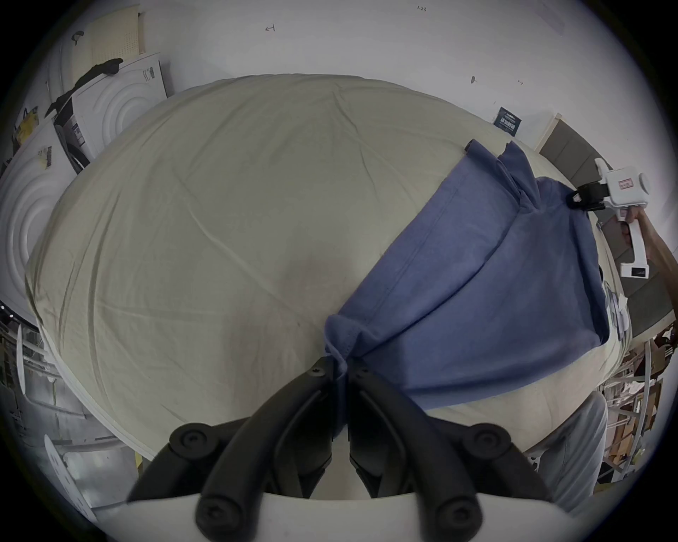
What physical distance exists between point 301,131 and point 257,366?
28.7 cm

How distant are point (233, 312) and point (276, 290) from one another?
33mm

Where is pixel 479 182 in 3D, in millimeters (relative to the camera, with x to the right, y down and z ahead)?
(214, -136, 239)

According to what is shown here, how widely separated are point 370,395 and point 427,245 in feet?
0.480

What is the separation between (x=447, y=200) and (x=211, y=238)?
25.0 centimetres

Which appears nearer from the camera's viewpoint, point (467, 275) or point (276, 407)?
point (276, 407)

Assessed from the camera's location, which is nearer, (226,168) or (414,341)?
(414,341)

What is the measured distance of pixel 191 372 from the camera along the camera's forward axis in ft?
0.319

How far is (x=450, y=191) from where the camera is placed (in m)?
0.215

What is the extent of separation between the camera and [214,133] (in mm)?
228

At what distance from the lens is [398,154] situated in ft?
0.761

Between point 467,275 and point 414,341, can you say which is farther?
point 467,275

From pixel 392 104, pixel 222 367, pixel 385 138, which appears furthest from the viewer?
pixel 392 104

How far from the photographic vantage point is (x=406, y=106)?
1.226ft

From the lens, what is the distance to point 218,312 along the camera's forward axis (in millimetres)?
118

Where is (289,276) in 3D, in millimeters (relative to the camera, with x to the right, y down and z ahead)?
(-35, 3, 137)

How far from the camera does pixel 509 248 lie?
0.186m

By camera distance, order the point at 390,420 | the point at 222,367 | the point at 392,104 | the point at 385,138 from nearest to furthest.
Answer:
the point at 390,420, the point at 222,367, the point at 385,138, the point at 392,104

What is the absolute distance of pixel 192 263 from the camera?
0.131 m

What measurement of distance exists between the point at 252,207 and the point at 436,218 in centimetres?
18.2

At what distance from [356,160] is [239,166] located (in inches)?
5.25

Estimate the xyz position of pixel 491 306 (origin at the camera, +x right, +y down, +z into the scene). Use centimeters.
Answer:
(14.9, 3.4, 15.9)

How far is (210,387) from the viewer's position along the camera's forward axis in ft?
0.315
